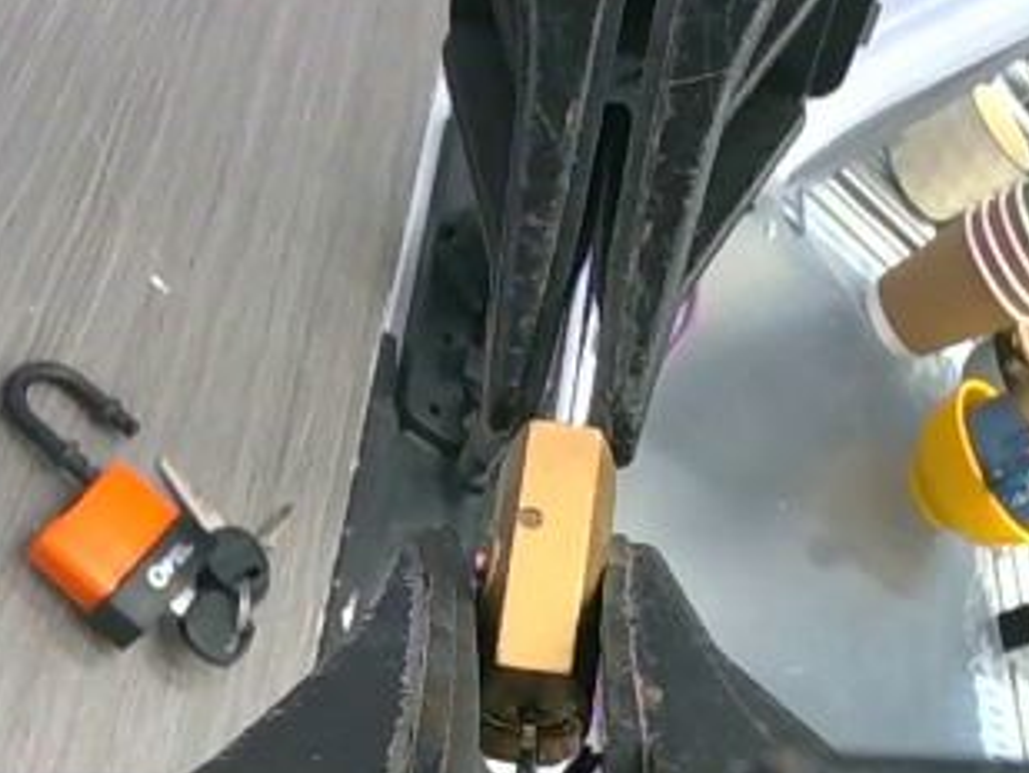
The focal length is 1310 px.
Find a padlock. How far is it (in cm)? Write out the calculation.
Pixel: (121, 551)
Endpoints: (11, 375), (161, 615)
Size in pixels = sqrt((161 - 11)^2 + (615 - 375)^2) = 283 px
Actual size: about 9.1 cm
Depth = focal length * actual size / size in pixels = 1310 * 9.1 / 283 = 42.1 cm
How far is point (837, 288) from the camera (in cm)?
91.0
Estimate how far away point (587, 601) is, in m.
0.12
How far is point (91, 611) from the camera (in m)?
0.39
